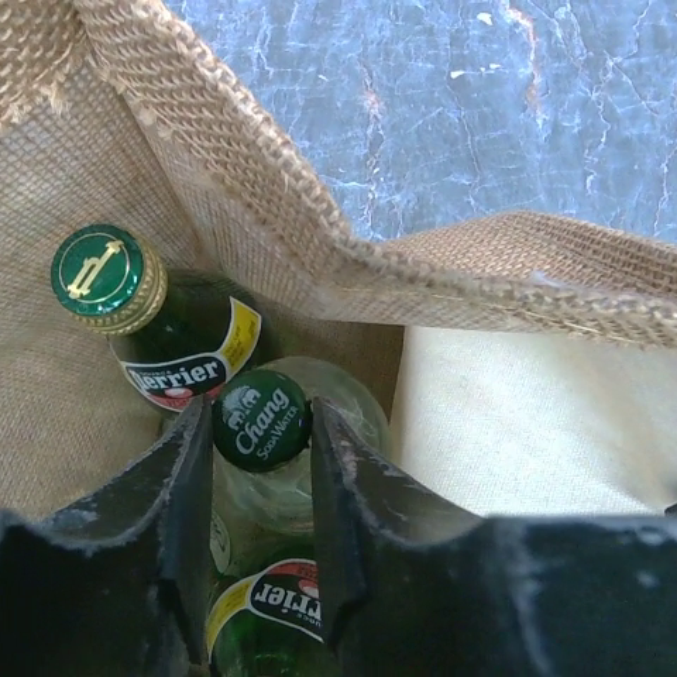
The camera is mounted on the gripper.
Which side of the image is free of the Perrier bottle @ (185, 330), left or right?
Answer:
Right
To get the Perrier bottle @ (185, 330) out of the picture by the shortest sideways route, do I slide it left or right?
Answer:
Left
